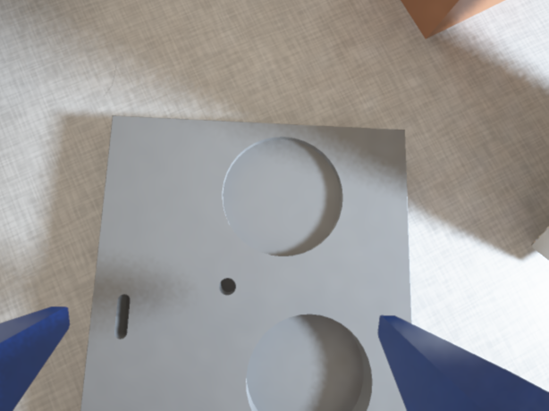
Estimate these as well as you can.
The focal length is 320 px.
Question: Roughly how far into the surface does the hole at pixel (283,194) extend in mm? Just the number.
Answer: 4

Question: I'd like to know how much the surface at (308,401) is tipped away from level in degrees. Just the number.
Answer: 0

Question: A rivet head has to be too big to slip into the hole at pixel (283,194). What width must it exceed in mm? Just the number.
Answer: 54

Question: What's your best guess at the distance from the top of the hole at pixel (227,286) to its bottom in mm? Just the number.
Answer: 10

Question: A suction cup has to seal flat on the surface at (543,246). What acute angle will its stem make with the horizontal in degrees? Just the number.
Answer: 0

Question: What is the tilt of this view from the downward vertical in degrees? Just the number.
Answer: 9

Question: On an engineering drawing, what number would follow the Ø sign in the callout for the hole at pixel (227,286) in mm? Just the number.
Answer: 7

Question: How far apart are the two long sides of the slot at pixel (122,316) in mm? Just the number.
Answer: 5

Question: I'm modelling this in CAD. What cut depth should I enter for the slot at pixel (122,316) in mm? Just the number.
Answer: 10

